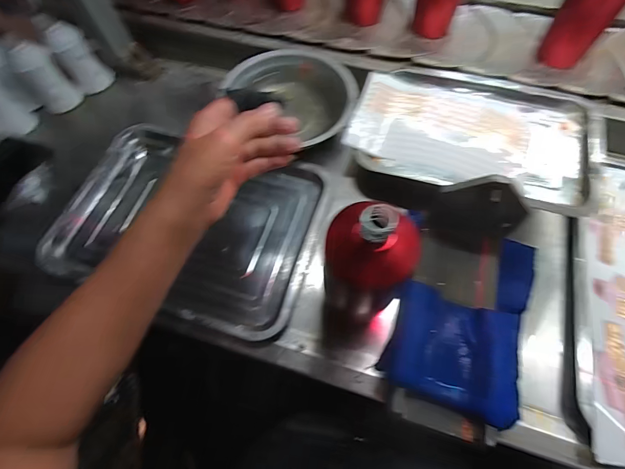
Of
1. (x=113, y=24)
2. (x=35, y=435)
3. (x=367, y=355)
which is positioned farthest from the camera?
(x=113, y=24)

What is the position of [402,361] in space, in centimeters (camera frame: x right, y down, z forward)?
(9.8, 13.9, 37.3)

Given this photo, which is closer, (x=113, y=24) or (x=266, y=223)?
(x=266, y=223)

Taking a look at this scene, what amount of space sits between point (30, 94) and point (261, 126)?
1.672ft

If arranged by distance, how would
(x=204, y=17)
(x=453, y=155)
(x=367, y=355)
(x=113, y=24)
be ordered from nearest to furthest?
(x=367, y=355), (x=453, y=155), (x=113, y=24), (x=204, y=17)

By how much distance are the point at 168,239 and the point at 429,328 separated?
28.8 centimetres

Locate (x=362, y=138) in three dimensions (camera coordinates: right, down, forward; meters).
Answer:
(0.068, -0.130, 0.464)

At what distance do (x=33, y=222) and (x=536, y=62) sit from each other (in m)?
0.86

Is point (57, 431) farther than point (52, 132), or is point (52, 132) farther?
point (52, 132)

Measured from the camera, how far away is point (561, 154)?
1.480 ft

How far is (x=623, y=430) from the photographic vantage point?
1.117 feet

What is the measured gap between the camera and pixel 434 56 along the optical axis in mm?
581

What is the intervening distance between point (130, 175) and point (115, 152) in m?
0.04

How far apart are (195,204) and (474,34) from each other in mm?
592

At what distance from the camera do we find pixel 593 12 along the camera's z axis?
1.576 feet

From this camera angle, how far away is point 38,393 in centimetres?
24.7

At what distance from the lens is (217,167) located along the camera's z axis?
0.890 ft

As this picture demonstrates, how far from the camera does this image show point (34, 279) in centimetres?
68.3

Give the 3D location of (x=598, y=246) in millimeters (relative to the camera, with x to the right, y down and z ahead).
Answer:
(367, 16, 438)

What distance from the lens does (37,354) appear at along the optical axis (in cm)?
25.1

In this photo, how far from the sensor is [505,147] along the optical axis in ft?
1.53

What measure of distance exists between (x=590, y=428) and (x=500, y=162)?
315mm

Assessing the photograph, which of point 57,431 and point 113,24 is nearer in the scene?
point 57,431
